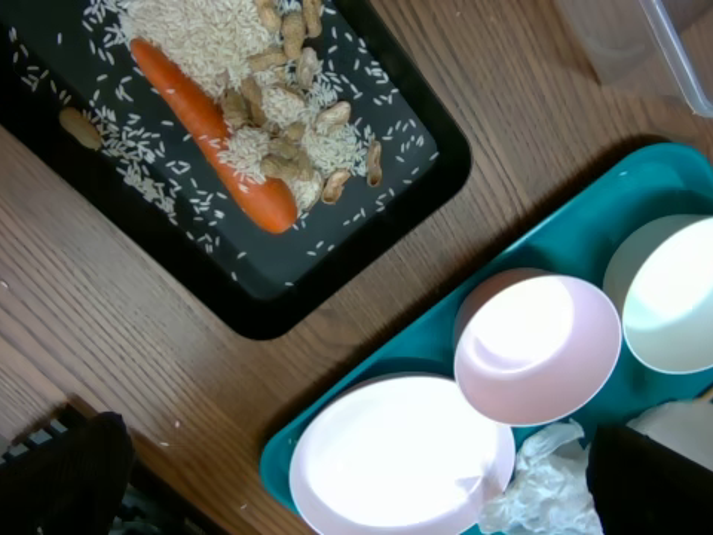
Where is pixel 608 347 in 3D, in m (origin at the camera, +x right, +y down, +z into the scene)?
(0.179, 0.057, 0.340)

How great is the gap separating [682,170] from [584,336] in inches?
5.37

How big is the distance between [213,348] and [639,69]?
1.159 feet

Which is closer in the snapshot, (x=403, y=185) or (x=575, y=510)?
(x=403, y=185)

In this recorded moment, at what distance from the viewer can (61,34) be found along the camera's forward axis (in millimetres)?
269

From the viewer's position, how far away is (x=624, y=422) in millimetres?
425

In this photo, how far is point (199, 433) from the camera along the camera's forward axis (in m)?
0.385

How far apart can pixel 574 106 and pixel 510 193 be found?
0.070 metres

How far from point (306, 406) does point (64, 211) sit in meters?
0.222

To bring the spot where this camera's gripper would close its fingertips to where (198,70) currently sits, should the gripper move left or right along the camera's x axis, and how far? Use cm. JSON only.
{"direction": "left", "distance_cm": 9.0}

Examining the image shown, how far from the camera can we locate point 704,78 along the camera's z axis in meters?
0.264

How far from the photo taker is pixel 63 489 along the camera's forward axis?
2.95 inches

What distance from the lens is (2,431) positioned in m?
0.364

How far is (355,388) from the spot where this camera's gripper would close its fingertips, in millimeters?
277

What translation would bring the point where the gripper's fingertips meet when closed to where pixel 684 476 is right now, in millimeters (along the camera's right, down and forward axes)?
(48, -3, -26)

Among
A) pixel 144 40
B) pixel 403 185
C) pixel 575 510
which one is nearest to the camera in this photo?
pixel 144 40

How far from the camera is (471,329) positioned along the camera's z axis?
0.366 meters

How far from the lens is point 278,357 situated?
36.7 cm

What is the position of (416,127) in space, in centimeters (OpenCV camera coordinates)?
(3.9, -9.0, 31.1)

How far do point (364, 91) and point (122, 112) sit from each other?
14.6 centimetres

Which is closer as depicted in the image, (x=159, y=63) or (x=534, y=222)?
(x=159, y=63)

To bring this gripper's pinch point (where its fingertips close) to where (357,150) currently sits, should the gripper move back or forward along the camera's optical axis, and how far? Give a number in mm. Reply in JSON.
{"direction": "forward", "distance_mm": 216}

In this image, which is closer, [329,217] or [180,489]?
[329,217]

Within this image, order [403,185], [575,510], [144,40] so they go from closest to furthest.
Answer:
[144,40] → [403,185] → [575,510]

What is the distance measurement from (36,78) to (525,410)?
38.7 centimetres

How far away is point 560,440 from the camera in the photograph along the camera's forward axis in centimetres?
40.0

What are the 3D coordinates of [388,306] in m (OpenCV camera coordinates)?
(0.024, 0.029, 0.361)
